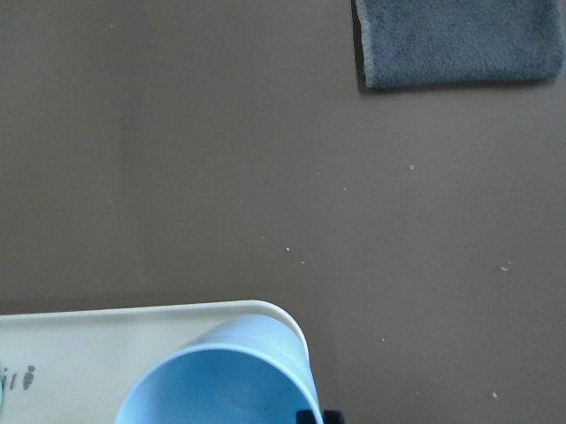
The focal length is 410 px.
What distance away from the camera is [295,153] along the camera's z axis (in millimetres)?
273

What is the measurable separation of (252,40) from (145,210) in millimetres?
139

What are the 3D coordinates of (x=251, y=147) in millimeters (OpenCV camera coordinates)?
(-22, -42, 276)

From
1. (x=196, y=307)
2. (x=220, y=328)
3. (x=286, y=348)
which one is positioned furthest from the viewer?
(x=196, y=307)

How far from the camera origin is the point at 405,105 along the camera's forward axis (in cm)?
26.7

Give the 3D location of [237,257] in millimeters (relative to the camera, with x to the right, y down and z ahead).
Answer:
(-31, 31, 272)

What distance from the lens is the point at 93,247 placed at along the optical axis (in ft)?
0.932

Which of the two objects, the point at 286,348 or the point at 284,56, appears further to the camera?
the point at 284,56

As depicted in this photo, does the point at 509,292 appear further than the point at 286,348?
Yes

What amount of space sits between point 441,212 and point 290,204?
0.317 ft

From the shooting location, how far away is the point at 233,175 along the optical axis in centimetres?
27.6

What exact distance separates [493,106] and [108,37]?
268 millimetres

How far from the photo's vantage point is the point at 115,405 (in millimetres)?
274

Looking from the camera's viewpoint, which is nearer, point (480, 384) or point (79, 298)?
point (480, 384)

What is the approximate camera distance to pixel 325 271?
266 millimetres

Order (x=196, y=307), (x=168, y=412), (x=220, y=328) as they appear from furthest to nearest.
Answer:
(x=196, y=307) → (x=220, y=328) → (x=168, y=412)

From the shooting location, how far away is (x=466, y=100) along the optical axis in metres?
0.263

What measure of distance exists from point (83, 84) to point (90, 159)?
55 mm

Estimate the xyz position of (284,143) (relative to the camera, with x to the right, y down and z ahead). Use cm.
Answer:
(0.0, -4.5, 27.4)

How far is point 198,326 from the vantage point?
270 millimetres

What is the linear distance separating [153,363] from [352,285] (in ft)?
0.467

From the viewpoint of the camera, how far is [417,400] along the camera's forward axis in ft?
0.835

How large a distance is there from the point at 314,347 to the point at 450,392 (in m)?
0.088
